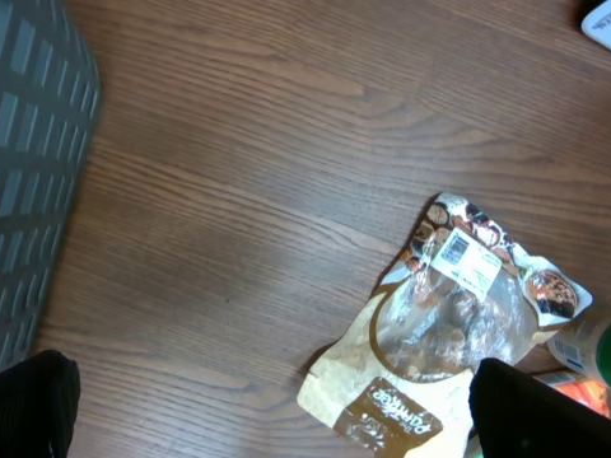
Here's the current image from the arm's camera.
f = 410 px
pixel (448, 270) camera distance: 35.9 centimetres.
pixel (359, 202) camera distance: 37.6 centimetres.
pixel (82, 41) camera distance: 27.4 centimetres.
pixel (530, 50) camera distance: 38.9 centimetres.
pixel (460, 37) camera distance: 38.1 centimetres.
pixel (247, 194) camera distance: 36.3 centimetres.
